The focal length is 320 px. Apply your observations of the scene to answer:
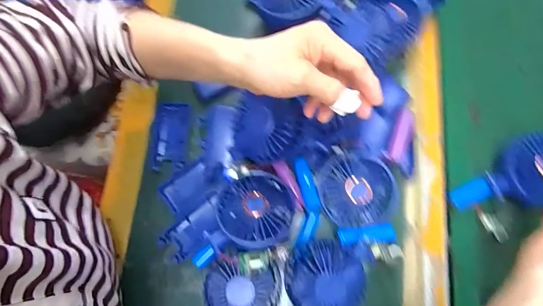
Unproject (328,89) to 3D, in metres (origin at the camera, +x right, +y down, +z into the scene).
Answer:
(0.045, -0.049, 0.251)

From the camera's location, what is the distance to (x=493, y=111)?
1.872 feet

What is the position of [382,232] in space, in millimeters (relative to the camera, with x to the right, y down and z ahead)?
(131, 93, 384)

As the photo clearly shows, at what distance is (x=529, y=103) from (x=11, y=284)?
708mm

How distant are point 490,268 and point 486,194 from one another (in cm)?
8.6

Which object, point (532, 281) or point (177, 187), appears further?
point (177, 187)

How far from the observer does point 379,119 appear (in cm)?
41.1

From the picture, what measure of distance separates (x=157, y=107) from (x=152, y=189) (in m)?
0.11

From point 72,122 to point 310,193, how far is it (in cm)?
49.5

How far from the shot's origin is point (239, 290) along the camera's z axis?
1.137 ft

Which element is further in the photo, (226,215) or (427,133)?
(427,133)

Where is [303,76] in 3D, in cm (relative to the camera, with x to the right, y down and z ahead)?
(2.4, -5.7, 24.0)

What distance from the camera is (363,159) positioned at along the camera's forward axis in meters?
0.39

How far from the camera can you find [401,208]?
1.294ft

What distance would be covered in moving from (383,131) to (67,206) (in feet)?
1.17

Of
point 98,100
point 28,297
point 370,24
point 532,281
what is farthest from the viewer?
point 98,100

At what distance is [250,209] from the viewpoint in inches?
13.75

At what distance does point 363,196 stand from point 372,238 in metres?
0.05

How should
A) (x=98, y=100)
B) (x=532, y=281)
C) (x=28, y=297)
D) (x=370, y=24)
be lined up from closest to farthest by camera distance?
(x=28, y=297), (x=532, y=281), (x=370, y=24), (x=98, y=100)

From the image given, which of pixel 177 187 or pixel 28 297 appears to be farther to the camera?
pixel 177 187

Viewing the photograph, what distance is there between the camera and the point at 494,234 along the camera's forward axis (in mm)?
382

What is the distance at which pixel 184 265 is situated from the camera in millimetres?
400

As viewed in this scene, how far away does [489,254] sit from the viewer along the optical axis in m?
0.38
